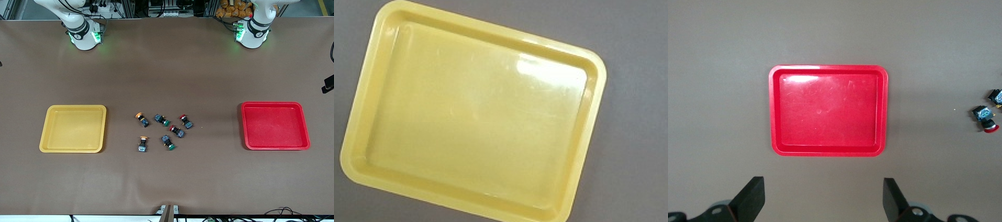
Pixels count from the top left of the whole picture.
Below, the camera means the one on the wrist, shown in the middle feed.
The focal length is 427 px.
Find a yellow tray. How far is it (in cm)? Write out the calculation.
Pixel: (477, 117)
Edges: (357, 85), (588, 146)
Apparent size = sqrt((588 - 357)**2 + (146 - 85)**2) = 239 px
Physical size ~ 33.6 cm
Depth = focal length * physical size / apparent size = 427 * 33.6 / 239 = 60.0 cm
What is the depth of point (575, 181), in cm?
60.3
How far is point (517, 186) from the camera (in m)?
0.625
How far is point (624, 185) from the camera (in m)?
0.626
